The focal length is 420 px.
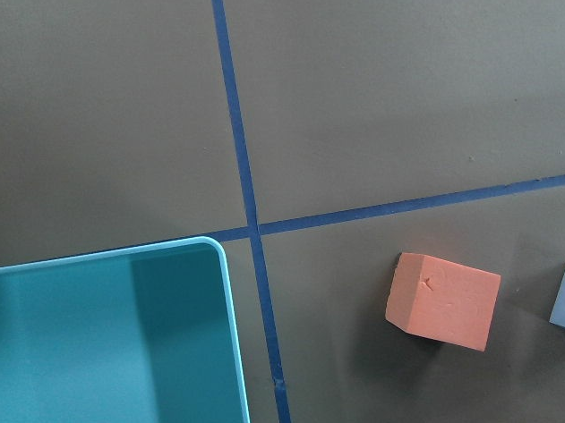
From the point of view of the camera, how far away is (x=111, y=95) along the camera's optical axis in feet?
1.197

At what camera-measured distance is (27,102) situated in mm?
360

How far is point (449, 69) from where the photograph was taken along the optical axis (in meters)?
0.387

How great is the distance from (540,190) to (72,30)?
0.448m

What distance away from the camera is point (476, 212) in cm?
38.2

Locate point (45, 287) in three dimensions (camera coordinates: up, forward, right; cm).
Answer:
(-6.4, 35.2, -20.1)

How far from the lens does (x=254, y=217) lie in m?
0.368

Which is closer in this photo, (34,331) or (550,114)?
(34,331)

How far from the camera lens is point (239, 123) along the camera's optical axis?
1.218 feet

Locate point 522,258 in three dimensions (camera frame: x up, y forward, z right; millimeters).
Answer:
(-43, 383, 222)

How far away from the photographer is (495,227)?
1.257ft

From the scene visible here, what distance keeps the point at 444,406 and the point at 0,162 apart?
44.4 cm

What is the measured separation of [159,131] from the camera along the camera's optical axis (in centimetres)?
36.6

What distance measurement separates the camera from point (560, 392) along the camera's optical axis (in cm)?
38.0

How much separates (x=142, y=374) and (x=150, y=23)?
1.004 ft

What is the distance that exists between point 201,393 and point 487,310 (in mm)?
243

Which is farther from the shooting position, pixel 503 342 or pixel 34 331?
pixel 503 342

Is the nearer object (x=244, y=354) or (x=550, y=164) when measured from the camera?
(x=244, y=354)

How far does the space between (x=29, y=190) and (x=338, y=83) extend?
28.6 centimetres

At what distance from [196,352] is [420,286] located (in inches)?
7.64

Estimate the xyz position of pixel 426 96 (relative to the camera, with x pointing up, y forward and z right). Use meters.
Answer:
(0.107, 0.385, 0.133)
